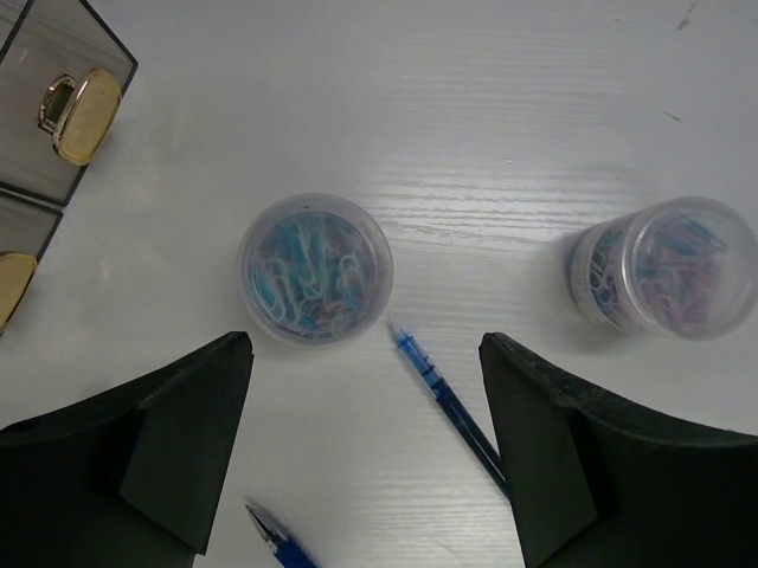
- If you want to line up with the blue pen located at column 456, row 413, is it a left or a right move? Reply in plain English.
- To line up with the blue pen located at column 456, row 413, the gripper must shift right.
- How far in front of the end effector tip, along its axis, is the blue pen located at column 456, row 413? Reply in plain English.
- The axial distance from the jaws to the blue pen located at column 456, row 413 is 13 millimetres.
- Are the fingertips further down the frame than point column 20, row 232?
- Yes.
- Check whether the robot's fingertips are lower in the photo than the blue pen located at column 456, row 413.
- No.
